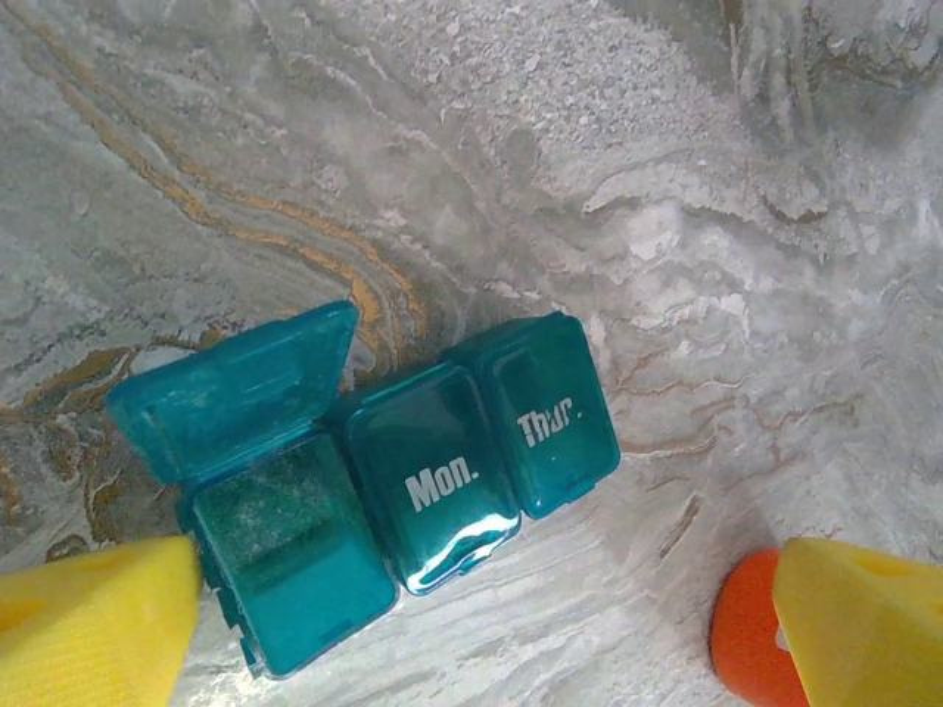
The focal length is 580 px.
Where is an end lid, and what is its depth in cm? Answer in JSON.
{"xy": [208, 411], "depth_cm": 7.0}
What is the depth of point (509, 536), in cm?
12.0
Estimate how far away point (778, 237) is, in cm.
20.2
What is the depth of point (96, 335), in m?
0.102
